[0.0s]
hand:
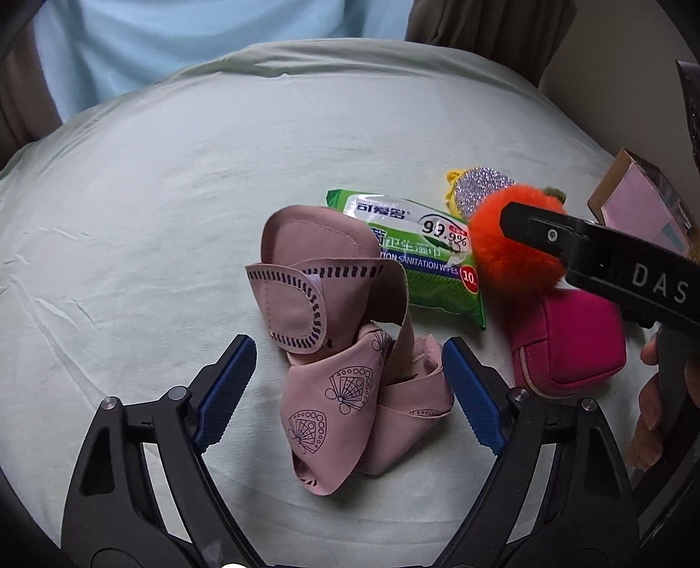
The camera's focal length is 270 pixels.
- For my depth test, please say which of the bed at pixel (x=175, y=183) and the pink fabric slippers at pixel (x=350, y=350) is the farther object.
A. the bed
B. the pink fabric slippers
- A
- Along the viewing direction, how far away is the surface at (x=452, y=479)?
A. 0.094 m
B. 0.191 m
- A
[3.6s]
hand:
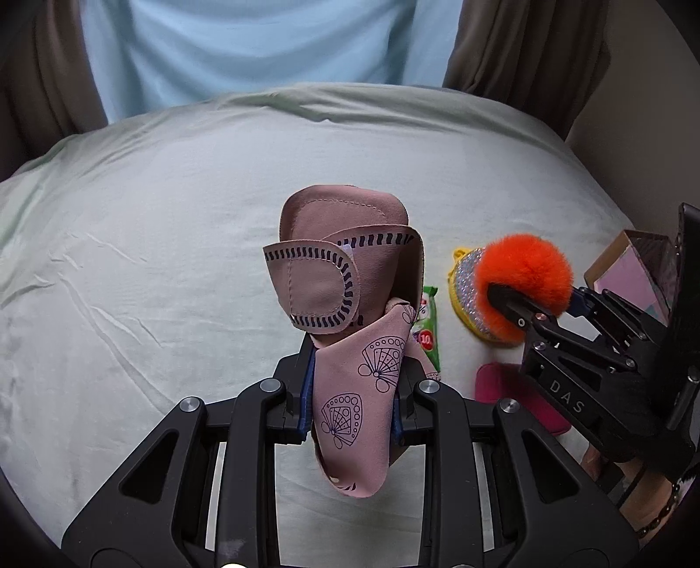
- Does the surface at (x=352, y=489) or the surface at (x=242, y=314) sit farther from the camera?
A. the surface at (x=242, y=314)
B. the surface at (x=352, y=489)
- A
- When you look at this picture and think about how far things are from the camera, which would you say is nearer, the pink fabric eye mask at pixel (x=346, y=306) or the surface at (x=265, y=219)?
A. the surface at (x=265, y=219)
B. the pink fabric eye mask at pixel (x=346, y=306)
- B
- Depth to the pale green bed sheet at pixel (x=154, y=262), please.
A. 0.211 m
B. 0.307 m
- A
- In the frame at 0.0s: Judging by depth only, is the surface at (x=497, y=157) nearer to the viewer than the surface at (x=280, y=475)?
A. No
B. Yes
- A
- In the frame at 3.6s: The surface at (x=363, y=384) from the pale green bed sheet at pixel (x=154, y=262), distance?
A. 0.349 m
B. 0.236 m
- B
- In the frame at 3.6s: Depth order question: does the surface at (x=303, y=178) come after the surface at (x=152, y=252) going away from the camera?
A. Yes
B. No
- A
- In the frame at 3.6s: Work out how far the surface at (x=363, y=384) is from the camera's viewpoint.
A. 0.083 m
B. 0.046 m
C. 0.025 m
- A
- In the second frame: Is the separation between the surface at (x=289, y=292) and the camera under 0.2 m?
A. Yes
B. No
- A
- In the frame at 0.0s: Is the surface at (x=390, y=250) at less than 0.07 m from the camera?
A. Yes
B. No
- B
